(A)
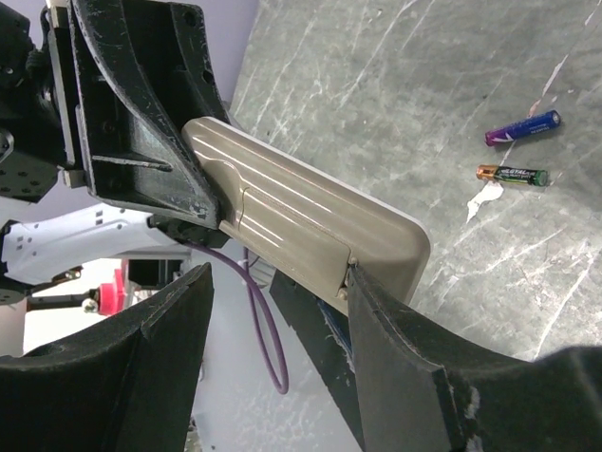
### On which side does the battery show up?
Right

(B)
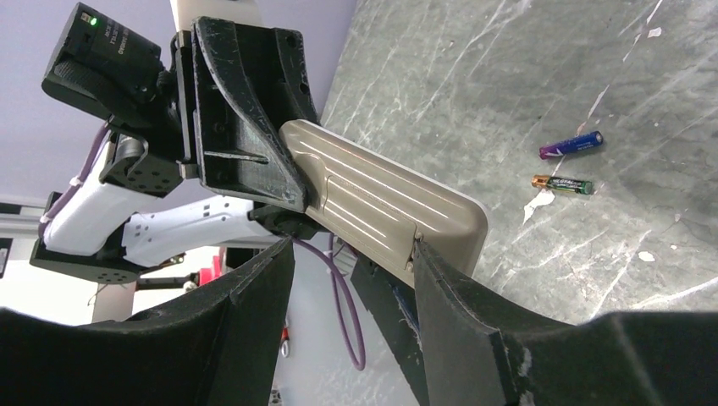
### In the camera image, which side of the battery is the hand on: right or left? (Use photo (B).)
Left

